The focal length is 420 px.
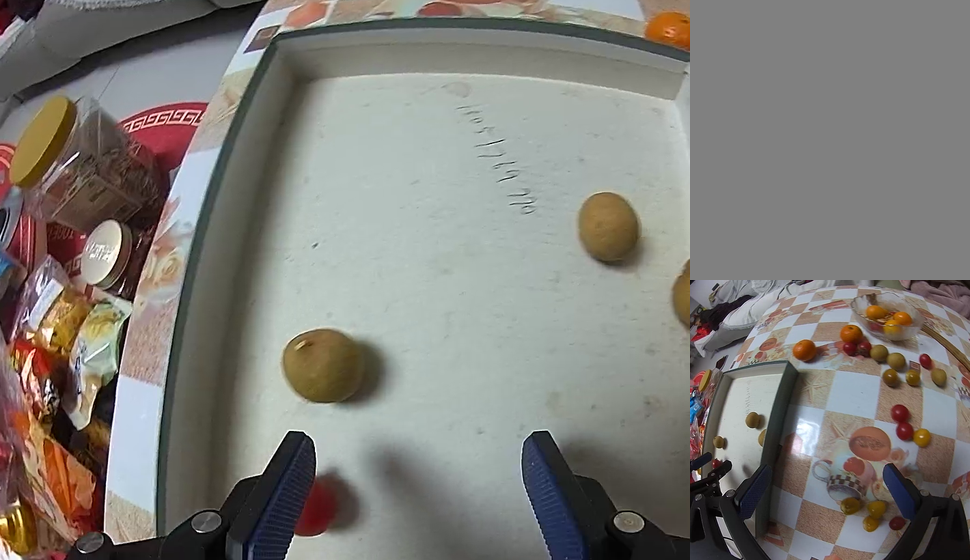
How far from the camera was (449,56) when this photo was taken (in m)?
0.183

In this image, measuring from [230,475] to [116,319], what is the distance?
0.253m

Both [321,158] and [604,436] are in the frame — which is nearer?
[604,436]

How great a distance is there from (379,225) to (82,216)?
0.396 meters

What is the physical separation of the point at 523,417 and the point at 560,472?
5.2cm

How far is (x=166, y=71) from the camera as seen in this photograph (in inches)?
47.48

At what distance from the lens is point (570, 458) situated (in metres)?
0.122

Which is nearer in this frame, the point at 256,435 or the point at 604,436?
the point at 604,436

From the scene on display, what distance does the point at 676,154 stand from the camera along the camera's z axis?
14.5 centimetres

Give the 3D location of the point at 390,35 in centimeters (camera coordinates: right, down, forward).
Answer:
(1.7, -11.9, 18.0)

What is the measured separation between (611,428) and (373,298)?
0.102 metres

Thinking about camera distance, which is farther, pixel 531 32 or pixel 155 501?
pixel 531 32

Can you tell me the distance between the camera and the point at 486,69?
0.603ft

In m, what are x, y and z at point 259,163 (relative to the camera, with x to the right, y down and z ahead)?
(-0.041, -0.055, 0.193)

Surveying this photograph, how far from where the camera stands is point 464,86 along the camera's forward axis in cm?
18.4

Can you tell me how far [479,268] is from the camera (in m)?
0.153

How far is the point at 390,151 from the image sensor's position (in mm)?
182

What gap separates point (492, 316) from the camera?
0.146m

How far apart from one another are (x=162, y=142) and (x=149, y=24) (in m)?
0.907

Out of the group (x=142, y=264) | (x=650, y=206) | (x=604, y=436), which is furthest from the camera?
(x=142, y=264)

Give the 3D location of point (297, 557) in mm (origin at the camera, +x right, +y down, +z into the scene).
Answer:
(-23, 107, 139)

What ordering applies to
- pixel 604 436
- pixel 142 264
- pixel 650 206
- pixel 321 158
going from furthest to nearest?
pixel 142 264, pixel 321 158, pixel 650 206, pixel 604 436

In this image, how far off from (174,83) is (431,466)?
4.512 feet
